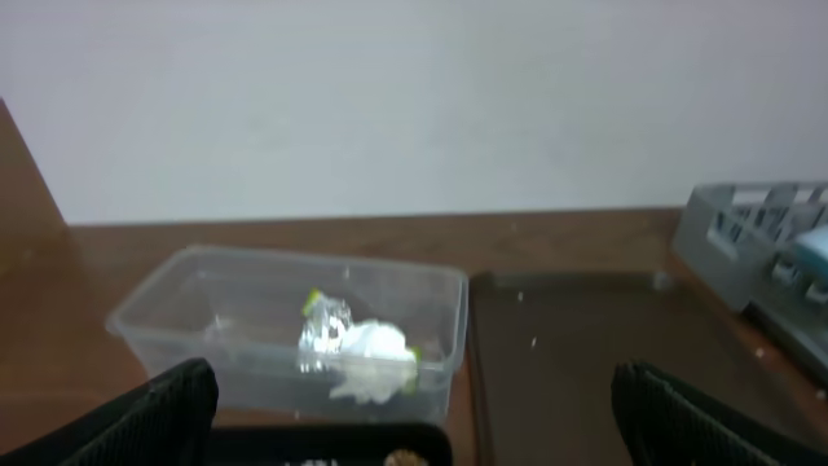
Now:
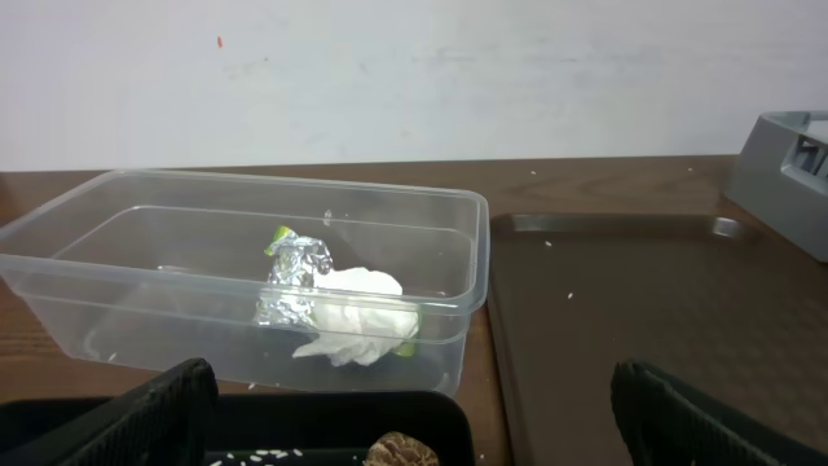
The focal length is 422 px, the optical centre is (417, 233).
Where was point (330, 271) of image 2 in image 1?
[350, 326]
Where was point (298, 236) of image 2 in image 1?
[326, 298]
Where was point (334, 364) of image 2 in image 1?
[358, 401]
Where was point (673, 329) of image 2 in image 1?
[608, 370]
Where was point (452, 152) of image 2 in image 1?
[445, 208]
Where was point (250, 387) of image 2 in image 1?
[296, 417]
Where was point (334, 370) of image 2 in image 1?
[358, 406]
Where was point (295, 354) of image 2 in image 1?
[330, 394]
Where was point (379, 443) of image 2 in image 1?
[391, 457]
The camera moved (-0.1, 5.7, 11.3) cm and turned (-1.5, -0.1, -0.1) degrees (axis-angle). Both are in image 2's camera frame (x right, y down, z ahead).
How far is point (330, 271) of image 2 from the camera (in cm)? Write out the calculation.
Match in image 1: (350, 326)
Lens distortion: small
With the camera's turn undone = (350, 326) rotated by (1.5, 0.1, 0.1) degrees = (351, 314)
Shift in y = 314 - 271 = 43 px
Pixels from centre = 314 - 233 = 81 px
Depth = (focal length * move down - pixels from centre * move ahead) / shift = (422 * 5.7 - 81 * 11.3) / 43 = (2405.4 - 915.3) / 43 = 1490.1 / 43 = 34.7 cm
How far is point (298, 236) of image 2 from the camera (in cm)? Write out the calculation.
Match in image 1: (326, 298)
Lens distortion: small
With the camera's turn undone = (326, 298) rotated by (1.5, 0.1, 0.1) degrees = (327, 287)
Shift in y = 287 - 236 = 51 px
Pixels from centre = 287 - 233 = 54 px
Depth = (focal length * move down - pixels from centre * move ahead) / shift = (422 * 5.7 - 54 * 11.3) / 51 = (2405.4 - 610.2) / 51 = 1795.2 / 51 = 35.2 cm
